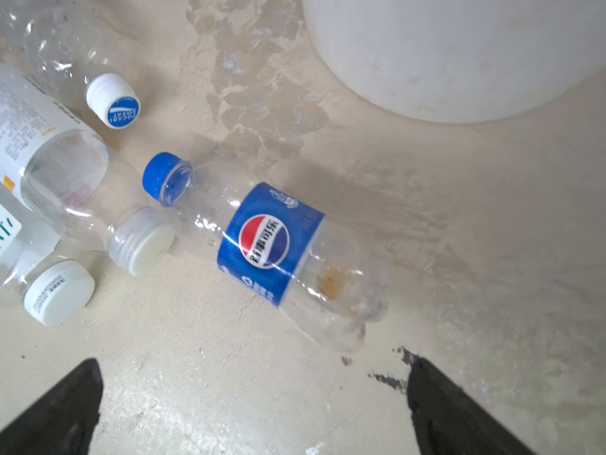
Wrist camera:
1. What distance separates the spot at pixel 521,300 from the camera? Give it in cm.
~21.2 cm
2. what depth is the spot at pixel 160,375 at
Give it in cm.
~20.7 cm
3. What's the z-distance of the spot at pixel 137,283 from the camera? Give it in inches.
~8.5 in
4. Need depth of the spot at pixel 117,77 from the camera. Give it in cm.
~19.7 cm
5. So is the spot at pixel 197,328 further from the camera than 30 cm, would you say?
no
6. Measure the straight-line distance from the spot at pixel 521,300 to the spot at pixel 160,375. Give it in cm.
~23.5 cm
